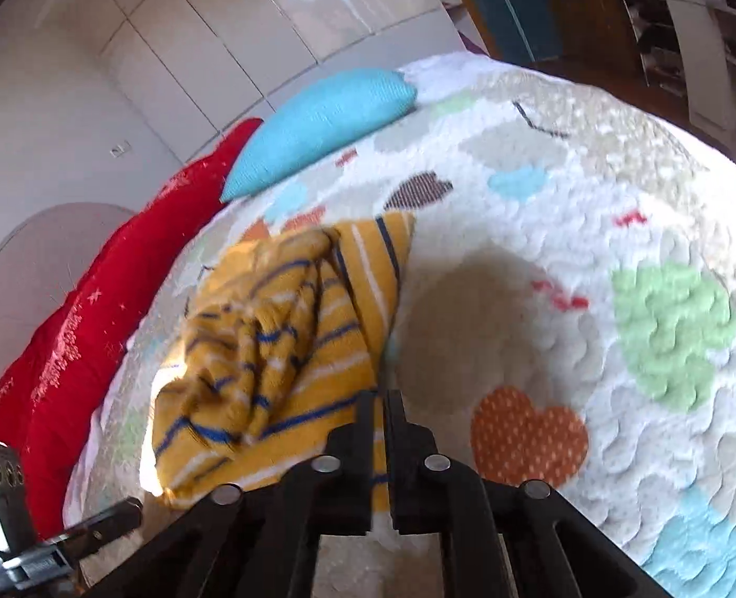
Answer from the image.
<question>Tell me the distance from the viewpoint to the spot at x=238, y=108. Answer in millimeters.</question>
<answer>1792mm</answer>
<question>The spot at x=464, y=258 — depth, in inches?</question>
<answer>8.7in</answer>
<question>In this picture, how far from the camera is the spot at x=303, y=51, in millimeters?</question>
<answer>1529mm</answer>
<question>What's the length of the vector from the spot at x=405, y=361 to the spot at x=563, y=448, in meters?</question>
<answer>0.106m</answer>
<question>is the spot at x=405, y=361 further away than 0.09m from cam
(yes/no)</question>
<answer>Yes</answer>
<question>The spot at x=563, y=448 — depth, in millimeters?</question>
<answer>111mm</answer>
